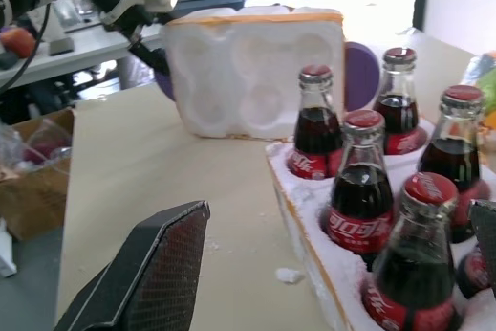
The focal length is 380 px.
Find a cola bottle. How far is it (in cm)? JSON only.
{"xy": [313, 160], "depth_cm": 34.0}
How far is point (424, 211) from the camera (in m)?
0.187
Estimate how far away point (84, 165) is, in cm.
58.9
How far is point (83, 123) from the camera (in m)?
0.705
